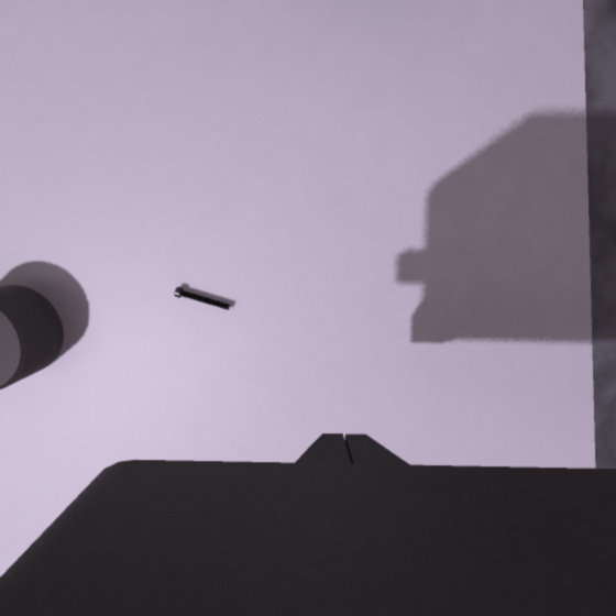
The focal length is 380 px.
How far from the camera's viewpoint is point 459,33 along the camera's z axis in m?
0.145

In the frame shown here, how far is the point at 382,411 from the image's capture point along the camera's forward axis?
17.4cm

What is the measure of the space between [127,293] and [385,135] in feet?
0.415

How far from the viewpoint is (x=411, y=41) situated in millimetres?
146

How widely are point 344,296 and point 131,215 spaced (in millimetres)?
96

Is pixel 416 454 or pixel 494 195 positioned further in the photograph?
pixel 416 454

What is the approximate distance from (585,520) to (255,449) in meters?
0.153

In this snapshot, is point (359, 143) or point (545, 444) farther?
point (545, 444)

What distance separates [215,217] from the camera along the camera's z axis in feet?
0.524

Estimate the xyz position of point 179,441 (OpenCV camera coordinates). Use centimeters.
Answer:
(-6.0, 6.3, 18.0)

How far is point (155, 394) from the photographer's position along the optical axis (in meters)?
0.175

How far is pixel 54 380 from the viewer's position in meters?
0.175

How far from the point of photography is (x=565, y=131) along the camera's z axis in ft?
0.492

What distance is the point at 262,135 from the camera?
15.3 cm

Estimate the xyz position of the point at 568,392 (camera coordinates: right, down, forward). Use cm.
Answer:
(11.5, 3.7, 17.0)

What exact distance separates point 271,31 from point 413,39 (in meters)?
0.054

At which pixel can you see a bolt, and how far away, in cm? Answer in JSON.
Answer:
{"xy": [200, 298], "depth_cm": 16.3}
